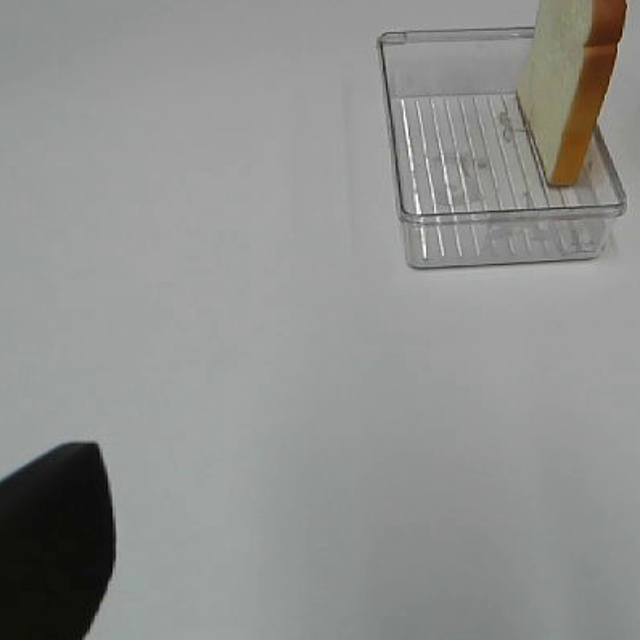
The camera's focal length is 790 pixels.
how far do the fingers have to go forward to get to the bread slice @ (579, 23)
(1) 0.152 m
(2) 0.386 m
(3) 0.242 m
2
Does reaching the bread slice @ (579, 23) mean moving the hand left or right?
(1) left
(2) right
2
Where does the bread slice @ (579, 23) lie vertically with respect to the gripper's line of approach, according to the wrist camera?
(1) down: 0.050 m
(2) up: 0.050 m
2
